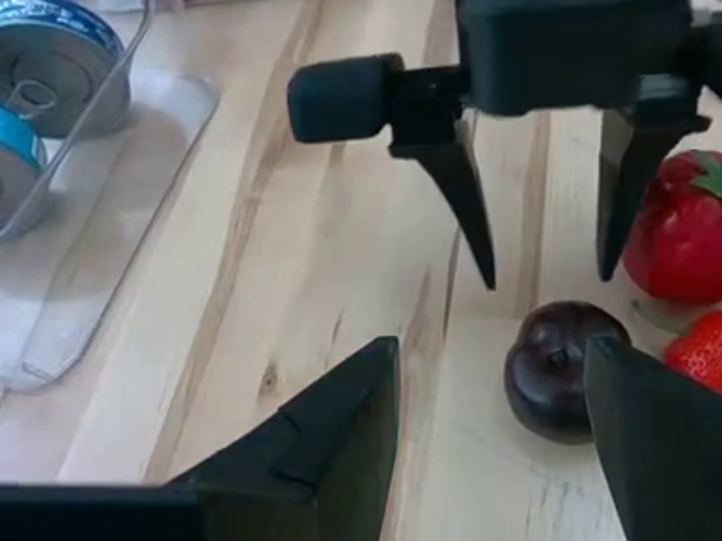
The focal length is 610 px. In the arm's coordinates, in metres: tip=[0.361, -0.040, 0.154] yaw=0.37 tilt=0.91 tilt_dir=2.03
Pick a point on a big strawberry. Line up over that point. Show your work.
Big strawberry: at (708, 221)
Spot straight below the gripper: (514, 510)
Offset right in the image ~ 0.086 m
Offset up in the image ~ 0.100 m
Image right, in the arm's axes = (cos(yaw), sin(yaw)) = (cos(0.37), sin(0.37)) = (0.932, 0.362)
Image up, in the arm's axes = (-sin(yaw), cos(yaw)) = (-0.362, 0.932)
Move = offset right * image right + offset up * image up = 0.086 * (0.932, 0.362) + 0.100 * (-0.362, 0.932) = (0.044, 0.124) m
Target = tip + move = (0.361, -0.040) + (0.044, 0.124) = (0.405, 0.084) m
Distance to move = sqrt(0.044**2 + 0.124**2) = 0.132 m
Lined up before the move (within 0.02 m)? 0.132 >= 0.02, so no
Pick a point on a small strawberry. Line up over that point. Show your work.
Small strawberry: at (711, 351)
Spot straight below the gripper: (514, 510)
Offset right in the image ~ 0.085 m
Offset up in the image ~ 0.055 m
Image right, in the arm's axes = (cos(yaw), sin(yaw)) = (cos(0.37), sin(0.37)) = (0.932, 0.362)
Image up, in the arm's axes = (-sin(yaw), cos(yaw)) = (-0.362, 0.932)
Move = offset right * image right + offset up * image up = 0.085 * (0.932, 0.362) + 0.055 * (-0.362, 0.932) = (0.059, 0.082) m
Target = tip + move = (0.361, -0.040) + (0.059, 0.082) = (0.420, 0.042) m
Distance to move = sqrt(0.059**2 + 0.082**2) = 0.101 m
Lined up before the move (within 0.02 m)? 0.101 >= 0.02, so no
